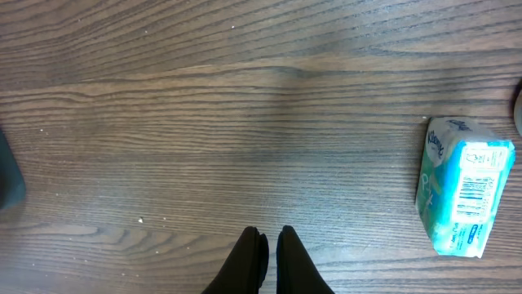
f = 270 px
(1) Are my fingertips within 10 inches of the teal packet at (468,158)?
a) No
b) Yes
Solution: b
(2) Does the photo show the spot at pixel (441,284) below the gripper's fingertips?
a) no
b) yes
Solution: b
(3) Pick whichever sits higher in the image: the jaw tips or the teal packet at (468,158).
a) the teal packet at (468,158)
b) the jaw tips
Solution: a
